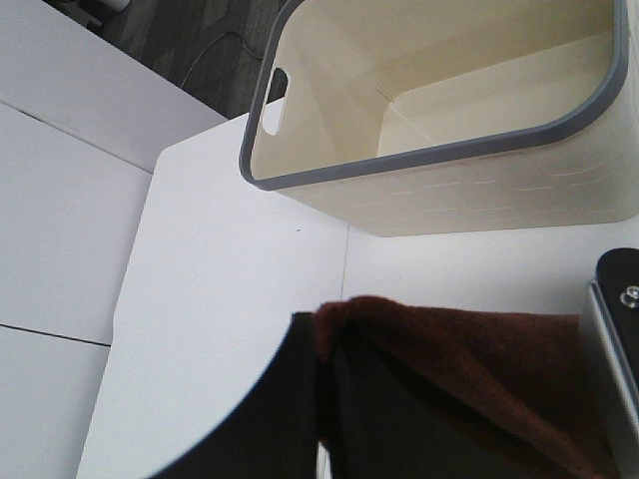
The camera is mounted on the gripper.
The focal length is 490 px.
Tell me how far into the scene the surface at 227,124 sits, measured from the camera. Tell me briefly.

About 99 cm.

Tell me the distance from the viewpoint to the surface at 140,223. Tell me briefly.

Close to 109 cm.

Give me the range from the camera to the surface at 429,344. Tell me briefly.

Looks like 12 cm.

Need depth of the surface at 28,255 from the camera. Tell me briefly.

92 cm, roughly.

Find the depth of the surface at 501,181. Answer in a sentence.

It's about 39 cm away.

From the camera, how far is the surface at 62,463? Tell me briefly.

Looks like 91 cm.

The surface at 62,463 from the surface at 281,353, distance? Tell me briefly.

Just about 103 cm.

